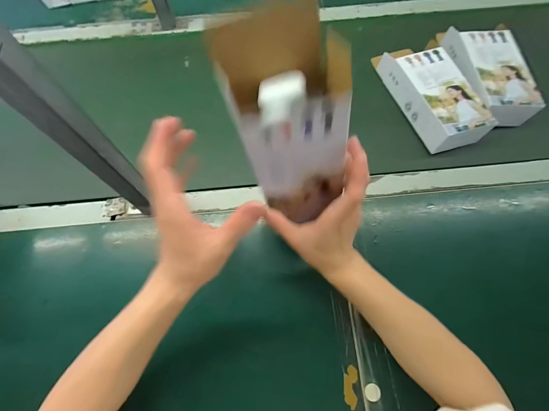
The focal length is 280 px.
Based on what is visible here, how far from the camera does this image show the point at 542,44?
0.748 metres

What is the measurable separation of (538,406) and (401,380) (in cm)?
39.5

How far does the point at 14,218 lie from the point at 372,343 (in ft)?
2.057

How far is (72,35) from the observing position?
0.644 m

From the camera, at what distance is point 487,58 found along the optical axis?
20.38 inches

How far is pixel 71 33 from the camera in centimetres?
64.5

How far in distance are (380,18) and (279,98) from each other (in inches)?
21.56

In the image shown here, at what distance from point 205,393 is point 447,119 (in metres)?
0.588

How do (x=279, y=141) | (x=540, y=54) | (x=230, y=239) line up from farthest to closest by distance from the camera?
1. (x=540, y=54)
2. (x=279, y=141)
3. (x=230, y=239)

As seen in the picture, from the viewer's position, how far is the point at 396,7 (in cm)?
65.2

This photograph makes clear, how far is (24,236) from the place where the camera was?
0.477 meters

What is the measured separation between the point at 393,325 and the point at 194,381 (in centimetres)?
31.1

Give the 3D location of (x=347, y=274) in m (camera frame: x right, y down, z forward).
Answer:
(0.089, 0.084, 0.343)

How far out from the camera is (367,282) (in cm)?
33.8

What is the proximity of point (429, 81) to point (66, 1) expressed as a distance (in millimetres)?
841

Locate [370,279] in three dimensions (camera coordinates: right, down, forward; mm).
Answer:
(116, 90, 339)

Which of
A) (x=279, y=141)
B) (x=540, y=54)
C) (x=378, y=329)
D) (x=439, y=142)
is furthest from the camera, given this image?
(x=540, y=54)

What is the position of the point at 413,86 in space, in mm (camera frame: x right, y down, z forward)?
(252, -216, 509)

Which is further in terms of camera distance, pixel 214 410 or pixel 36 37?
pixel 36 37

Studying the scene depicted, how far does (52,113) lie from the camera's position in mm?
255

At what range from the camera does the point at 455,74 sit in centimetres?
51.6

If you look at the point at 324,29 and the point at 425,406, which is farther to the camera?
the point at 324,29
